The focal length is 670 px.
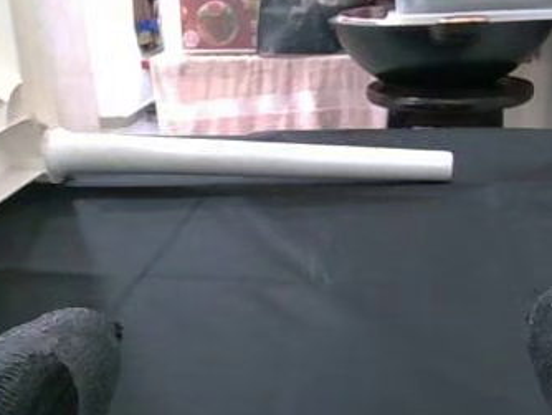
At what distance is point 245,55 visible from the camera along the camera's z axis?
1295mm

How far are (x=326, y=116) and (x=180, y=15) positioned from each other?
1.106 feet

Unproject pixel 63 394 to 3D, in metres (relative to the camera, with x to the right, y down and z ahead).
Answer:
(-0.025, 0.022, 0.076)

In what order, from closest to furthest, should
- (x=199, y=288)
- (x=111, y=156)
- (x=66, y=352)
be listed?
1. (x=66, y=352)
2. (x=199, y=288)
3. (x=111, y=156)

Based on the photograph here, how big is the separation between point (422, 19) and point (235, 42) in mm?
453

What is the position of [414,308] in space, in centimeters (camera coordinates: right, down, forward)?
(7.7, 5.7, 37.4)

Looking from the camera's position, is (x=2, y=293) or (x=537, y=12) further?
(x=537, y=12)

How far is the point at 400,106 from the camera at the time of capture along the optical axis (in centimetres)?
101.8

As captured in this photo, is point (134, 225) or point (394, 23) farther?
point (394, 23)

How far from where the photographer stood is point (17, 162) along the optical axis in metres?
0.545

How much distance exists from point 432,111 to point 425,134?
0.325 meters

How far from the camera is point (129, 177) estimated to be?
0.619 meters

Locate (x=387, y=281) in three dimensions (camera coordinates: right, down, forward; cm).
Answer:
(6.8, 4.6, 40.6)

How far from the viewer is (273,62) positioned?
128.1 centimetres

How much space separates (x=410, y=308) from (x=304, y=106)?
95.7cm

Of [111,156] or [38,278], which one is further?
[111,156]

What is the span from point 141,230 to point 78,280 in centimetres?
8.2

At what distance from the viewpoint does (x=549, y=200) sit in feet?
1.679

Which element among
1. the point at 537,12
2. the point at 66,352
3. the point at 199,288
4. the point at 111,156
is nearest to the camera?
the point at 66,352

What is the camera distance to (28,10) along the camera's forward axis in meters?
0.523

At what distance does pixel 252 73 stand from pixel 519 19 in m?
0.528

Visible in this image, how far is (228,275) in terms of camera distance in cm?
42.9

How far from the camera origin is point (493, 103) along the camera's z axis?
38.63 inches
